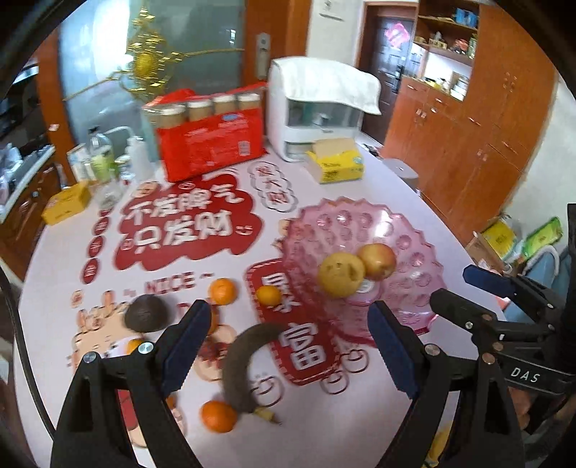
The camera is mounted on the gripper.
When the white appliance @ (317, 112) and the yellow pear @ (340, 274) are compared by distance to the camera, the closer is the yellow pear.
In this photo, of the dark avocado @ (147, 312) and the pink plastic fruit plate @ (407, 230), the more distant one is the pink plastic fruit plate.
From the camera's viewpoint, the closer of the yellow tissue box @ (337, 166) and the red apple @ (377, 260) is the red apple.
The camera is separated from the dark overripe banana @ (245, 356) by 25.0 cm.
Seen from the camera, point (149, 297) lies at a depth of 26.3 cm.
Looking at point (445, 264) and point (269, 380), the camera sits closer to point (269, 380).
